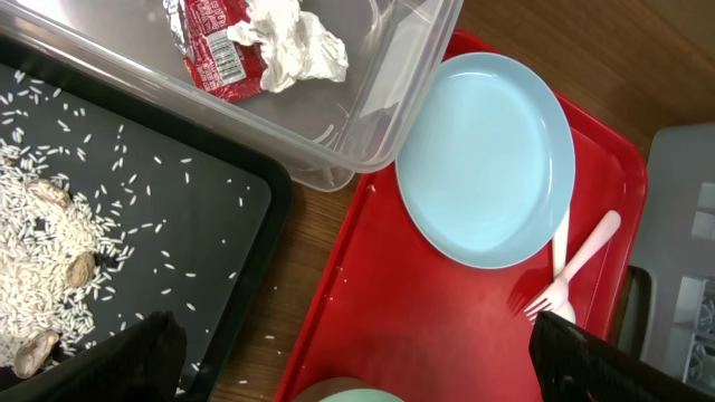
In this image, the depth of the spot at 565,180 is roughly 339 mm.
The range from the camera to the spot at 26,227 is 217 mm.
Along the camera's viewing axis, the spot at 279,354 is 270 mm out.
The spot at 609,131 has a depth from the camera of 362 mm.
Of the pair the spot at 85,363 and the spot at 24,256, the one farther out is the spot at 24,256.
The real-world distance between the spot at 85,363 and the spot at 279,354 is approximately 223 mm.
